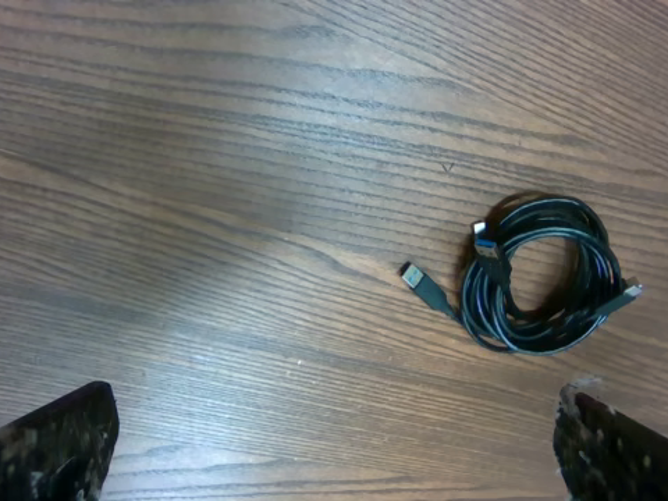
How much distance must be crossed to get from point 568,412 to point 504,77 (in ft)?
0.796

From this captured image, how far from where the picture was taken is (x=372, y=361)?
31.9cm

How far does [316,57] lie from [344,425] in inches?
9.80

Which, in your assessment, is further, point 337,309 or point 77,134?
point 337,309

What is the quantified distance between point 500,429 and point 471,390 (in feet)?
0.166

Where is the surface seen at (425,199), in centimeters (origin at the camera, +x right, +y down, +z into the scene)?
(5.9, -3.3, 29.2)

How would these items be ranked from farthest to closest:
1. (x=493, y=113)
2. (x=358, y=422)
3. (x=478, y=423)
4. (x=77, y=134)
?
1. (x=478, y=423)
2. (x=358, y=422)
3. (x=493, y=113)
4. (x=77, y=134)

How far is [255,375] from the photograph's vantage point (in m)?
0.305

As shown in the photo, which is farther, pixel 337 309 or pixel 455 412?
pixel 455 412

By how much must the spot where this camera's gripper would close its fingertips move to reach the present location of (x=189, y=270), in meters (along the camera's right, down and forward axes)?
(-0.088, -0.022, 0.181)

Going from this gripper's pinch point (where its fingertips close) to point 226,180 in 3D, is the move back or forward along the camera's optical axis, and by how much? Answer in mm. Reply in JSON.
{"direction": "forward", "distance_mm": 170}

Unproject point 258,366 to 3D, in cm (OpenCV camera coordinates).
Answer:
(-5.1, 7.8, 30.3)

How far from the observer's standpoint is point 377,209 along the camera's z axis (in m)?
0.288

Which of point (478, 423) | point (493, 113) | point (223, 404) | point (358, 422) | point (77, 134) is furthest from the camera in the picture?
point (478, 423)

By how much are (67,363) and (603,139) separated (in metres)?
0.378

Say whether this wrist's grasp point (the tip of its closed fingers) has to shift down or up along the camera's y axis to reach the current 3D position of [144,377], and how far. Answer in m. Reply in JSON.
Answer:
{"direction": "down", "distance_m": 0.047}

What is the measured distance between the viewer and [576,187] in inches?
12.24

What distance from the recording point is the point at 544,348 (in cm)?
30.7

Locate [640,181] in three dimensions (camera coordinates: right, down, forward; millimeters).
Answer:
(222, -50, 320)

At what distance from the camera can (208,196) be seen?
0.266 meters

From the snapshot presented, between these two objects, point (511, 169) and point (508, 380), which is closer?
point (511, 169)

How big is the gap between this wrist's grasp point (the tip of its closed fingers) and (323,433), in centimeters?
25.4

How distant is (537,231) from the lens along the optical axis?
280 mm

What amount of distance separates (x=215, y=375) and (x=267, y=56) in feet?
0.656

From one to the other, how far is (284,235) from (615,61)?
24.4 cm

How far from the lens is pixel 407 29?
260 millimetres

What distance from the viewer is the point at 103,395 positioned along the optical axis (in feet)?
0.300
